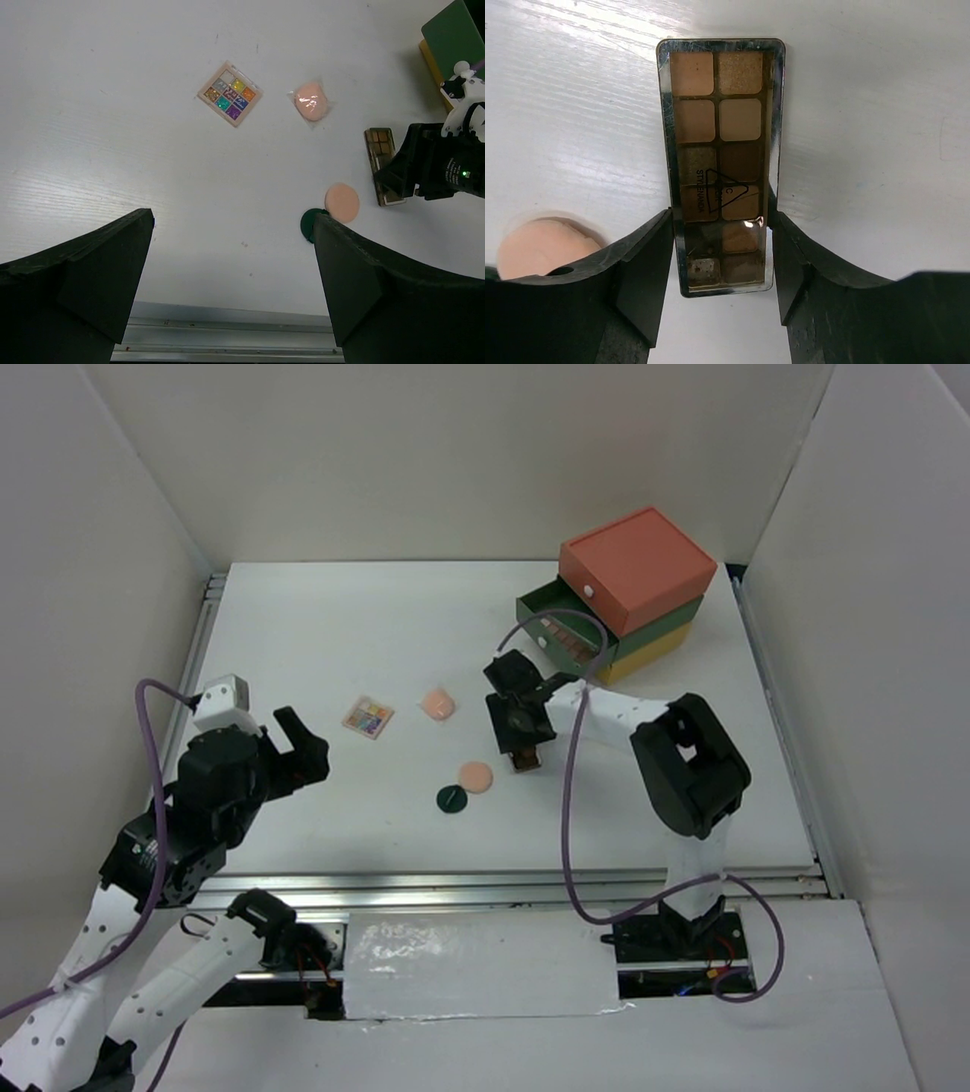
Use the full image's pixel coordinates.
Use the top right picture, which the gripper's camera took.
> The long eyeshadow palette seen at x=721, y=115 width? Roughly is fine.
approx. 0.05 m
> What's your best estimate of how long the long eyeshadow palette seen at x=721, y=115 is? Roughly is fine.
approx. 0.13 m
